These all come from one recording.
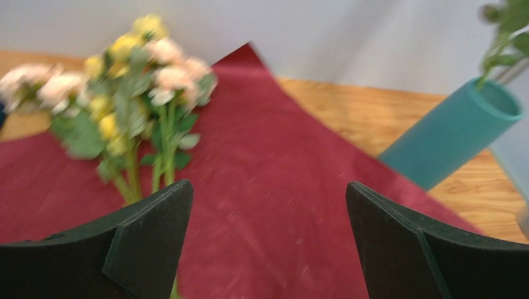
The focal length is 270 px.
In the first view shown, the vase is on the right.
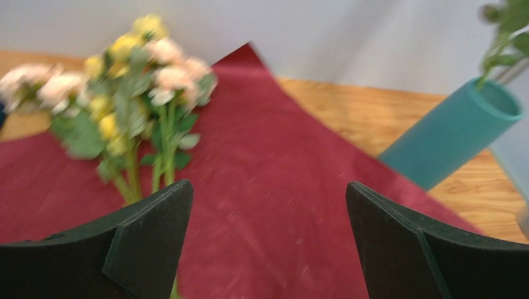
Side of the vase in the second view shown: right.
